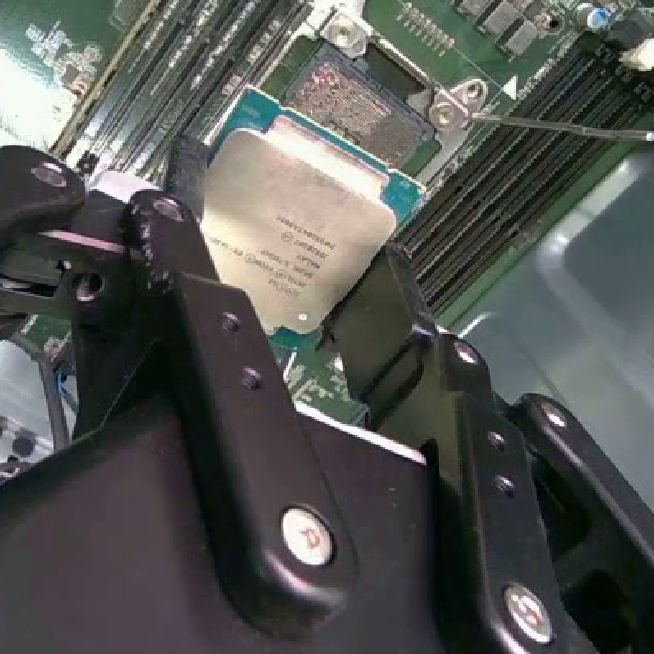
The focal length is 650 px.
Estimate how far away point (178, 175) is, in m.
0.132
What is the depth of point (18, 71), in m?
0.223
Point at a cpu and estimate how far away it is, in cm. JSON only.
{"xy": [309, 201], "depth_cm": 14.2}
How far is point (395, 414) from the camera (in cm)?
11.6
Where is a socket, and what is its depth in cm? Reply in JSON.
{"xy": [365, 94], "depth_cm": 22.6}
